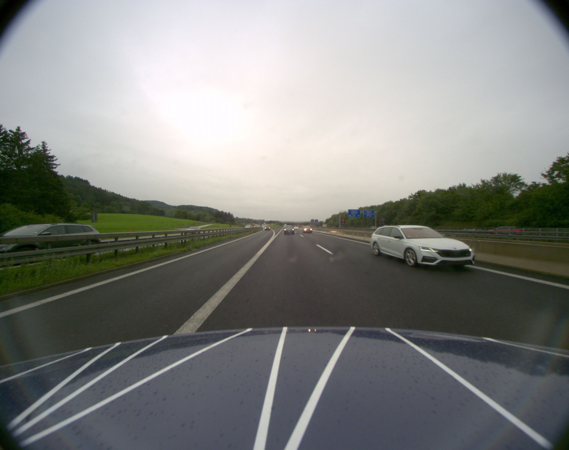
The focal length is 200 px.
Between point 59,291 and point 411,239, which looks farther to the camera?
point 411,239

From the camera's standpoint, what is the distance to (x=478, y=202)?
155 ft

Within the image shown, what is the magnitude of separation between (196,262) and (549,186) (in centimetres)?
5557

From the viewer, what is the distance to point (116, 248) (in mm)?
8714

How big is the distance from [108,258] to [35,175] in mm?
46511

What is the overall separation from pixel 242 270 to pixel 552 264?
9.32 metres

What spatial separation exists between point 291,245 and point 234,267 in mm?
8967

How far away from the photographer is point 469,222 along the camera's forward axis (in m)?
49.0

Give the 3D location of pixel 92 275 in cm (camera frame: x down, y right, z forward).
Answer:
(166, -665, 687)

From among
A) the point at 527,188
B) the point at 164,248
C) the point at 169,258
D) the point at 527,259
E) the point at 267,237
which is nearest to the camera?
the point at 527,259

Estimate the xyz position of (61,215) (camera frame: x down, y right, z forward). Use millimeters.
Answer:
(-2433, -44818, 39874)

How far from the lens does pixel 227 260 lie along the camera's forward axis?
389 inches

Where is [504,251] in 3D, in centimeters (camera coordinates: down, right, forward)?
(81, 745, 679)

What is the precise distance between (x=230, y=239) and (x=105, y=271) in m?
17.0

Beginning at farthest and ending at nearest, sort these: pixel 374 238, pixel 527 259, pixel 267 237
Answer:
pixel 267 237, pixel 374 238, pixel 527 259

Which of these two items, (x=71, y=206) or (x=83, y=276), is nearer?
(x=83, y=276)

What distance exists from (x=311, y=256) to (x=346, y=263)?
7.87 ft

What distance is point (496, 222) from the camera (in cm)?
4134

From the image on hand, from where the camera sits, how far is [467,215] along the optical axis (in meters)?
50.1

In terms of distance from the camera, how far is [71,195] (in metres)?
40.5

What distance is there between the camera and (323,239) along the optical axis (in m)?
22.4

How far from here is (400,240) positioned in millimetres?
8372

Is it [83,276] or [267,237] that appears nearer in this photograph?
[83,276]
